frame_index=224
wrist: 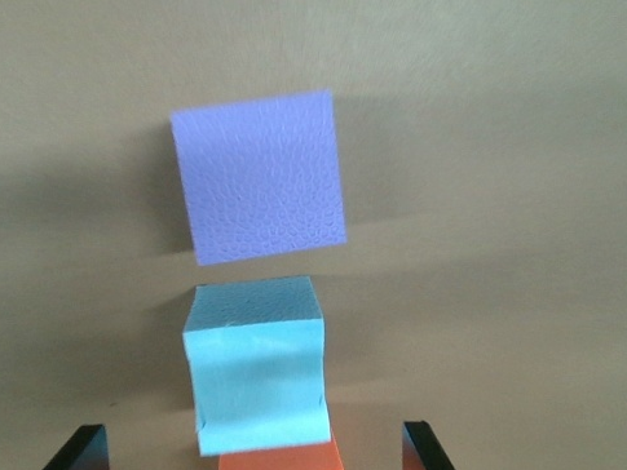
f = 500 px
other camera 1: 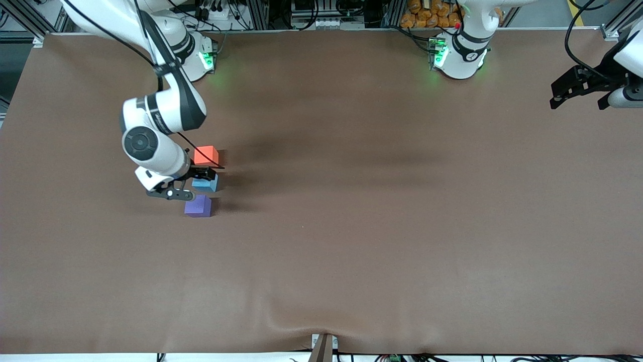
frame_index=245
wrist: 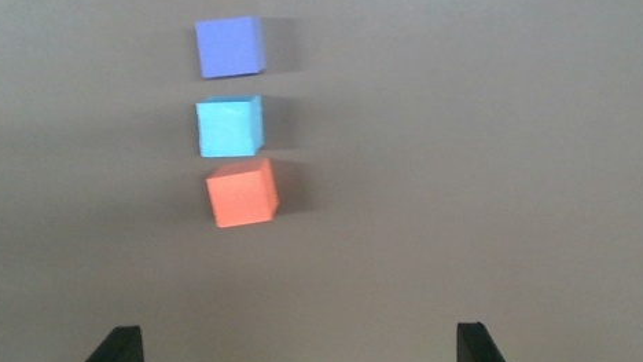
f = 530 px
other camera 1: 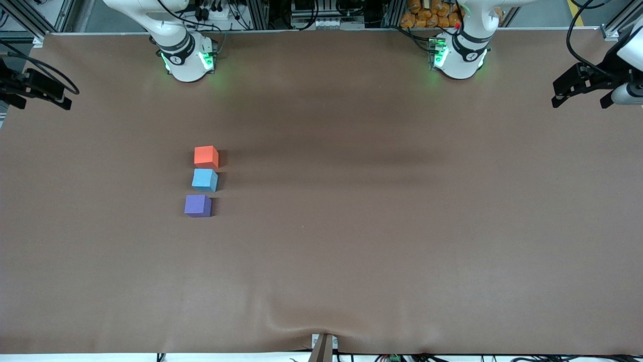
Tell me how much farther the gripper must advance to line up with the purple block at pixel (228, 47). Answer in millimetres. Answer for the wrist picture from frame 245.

about 418 mm

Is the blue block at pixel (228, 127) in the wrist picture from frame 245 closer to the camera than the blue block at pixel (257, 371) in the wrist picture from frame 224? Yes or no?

no

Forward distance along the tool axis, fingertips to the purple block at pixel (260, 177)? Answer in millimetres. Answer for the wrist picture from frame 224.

about 27 mm

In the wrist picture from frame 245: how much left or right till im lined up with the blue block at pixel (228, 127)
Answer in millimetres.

left: 102 mm

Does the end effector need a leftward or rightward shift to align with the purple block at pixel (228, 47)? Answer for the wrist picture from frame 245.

left

